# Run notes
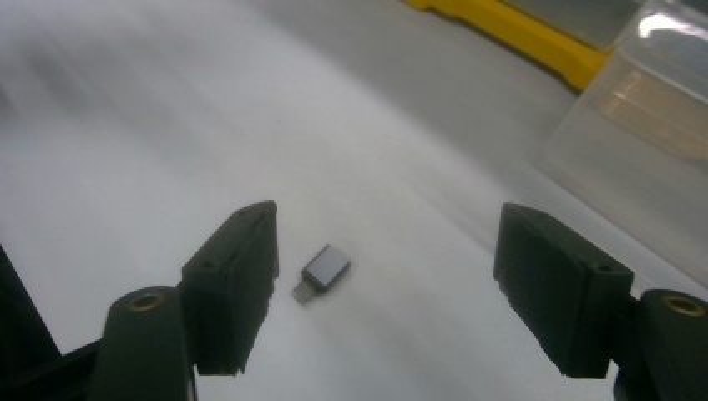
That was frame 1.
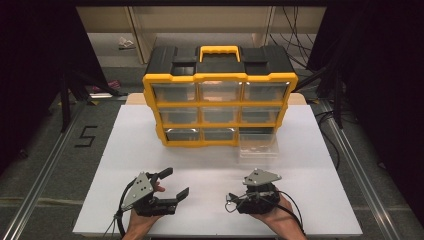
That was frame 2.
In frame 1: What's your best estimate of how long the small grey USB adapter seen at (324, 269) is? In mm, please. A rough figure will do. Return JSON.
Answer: {"result_mm": 29}
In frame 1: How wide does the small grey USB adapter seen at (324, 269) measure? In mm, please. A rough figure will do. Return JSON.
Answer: {"result_mm": 14}
